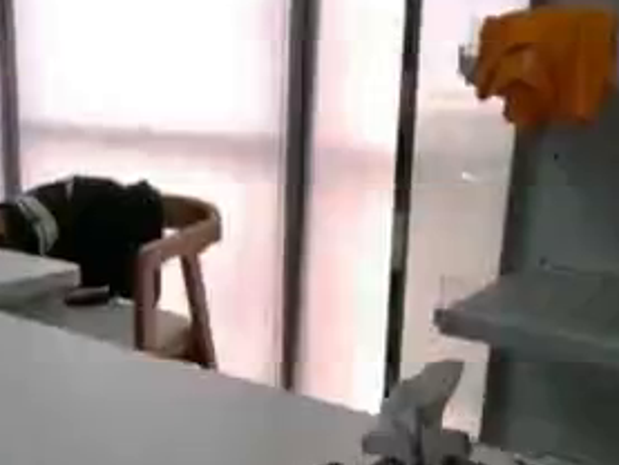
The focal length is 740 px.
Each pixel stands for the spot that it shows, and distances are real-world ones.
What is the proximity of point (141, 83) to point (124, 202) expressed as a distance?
45.5 centimetres

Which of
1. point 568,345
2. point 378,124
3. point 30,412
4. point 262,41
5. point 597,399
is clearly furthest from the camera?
point 262,41

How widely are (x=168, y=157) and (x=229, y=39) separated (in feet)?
1.322

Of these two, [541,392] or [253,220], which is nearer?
[541,392]

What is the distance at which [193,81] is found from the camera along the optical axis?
7.130 ft

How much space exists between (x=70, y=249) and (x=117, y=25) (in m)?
0.734

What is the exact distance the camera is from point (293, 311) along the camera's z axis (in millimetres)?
2020

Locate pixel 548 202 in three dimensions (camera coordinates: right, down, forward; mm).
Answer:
(446, -56, 1343)

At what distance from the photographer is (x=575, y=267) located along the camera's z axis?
1.326m

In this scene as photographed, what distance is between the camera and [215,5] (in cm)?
209.3

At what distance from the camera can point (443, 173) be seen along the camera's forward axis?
57.51 inches

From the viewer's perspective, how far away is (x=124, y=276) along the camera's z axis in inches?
78.80

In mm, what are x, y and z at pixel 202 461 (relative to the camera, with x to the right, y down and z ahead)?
(-67, 145, 469)

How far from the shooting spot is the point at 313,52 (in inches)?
74.92

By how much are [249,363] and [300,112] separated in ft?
2.409

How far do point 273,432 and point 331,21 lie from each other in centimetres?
150.3

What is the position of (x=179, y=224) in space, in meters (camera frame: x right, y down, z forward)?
(-0.337, -0.017, 2.031)

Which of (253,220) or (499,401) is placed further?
(253,220)

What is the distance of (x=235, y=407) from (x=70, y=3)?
2146 mm

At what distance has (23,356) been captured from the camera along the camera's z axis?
669 millimetres

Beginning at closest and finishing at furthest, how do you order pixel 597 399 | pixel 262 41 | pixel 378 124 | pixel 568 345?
pixel 568 345
pixel 597 399
pixel 378 124
pixel 262 41

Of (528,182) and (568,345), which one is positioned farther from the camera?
(528,182)

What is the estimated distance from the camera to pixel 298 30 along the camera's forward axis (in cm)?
191.4
